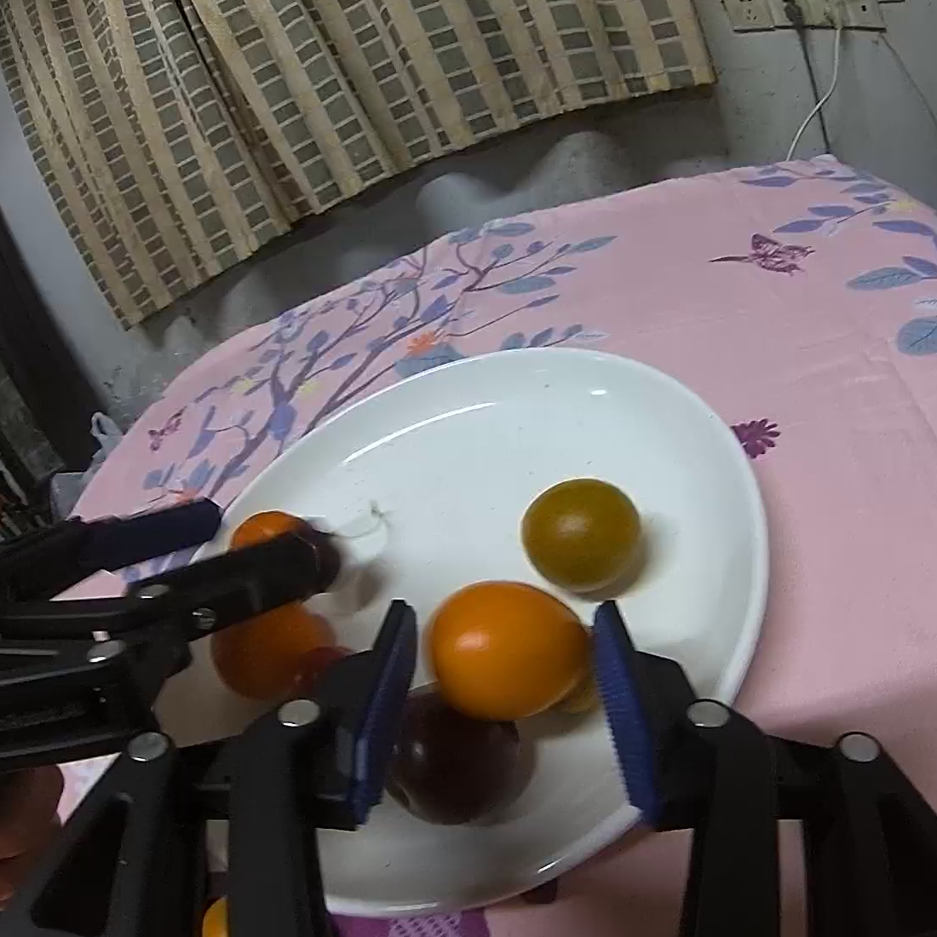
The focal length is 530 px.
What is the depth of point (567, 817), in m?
0.114
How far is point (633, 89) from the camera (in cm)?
63.0
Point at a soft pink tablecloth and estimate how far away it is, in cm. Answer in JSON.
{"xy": [928, 498], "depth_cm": 14.0}
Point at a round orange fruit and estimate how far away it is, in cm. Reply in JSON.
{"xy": [510, 648], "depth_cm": 10.5}
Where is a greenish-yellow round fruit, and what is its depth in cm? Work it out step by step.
Position in the image: (581, 531)
Endpoints: (532, 566), (639, 513)
Size in pixels = √((639 - 532)² + (566 - 513)²) = 119 px
Actual size ≈ 3.8 cm
Distance from the camera = focal length · actual size / size in pixels = 530 · 3.8 / 119 = 16.9 cm
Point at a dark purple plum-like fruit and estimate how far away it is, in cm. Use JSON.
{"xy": [457, 765], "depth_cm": 11.4}
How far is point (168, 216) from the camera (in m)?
0.878
